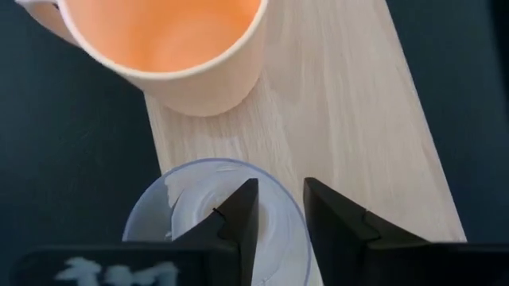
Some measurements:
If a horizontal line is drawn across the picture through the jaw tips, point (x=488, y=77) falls above it.
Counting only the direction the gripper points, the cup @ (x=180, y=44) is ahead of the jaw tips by 11.0cm.
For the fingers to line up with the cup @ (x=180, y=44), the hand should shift 6.7cm left.
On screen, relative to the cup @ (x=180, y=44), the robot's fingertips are lower.
